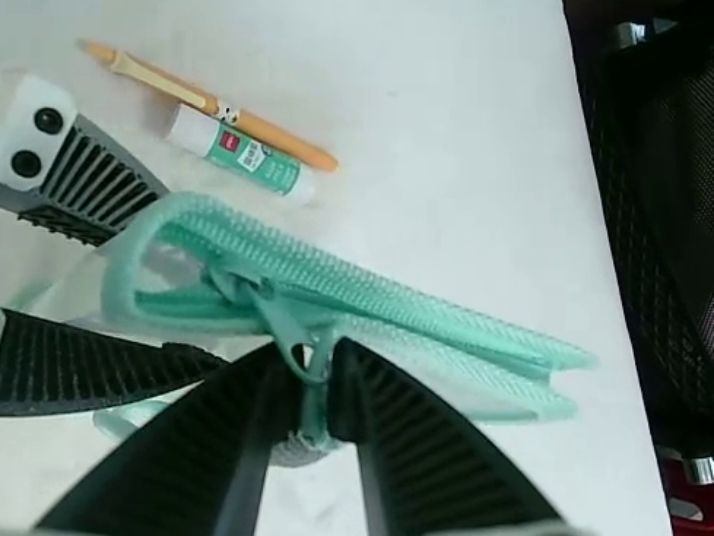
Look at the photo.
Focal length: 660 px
depth from camera for the orange-yellow pencil at (x=209, y=107)
Around 13.5 in.
At what distance from the camera does the white stick at (x=243, y=152) appear?
Around 13.8 in.
What's the depth to pixel (x=311, y=167)?
Around 15.4 in.
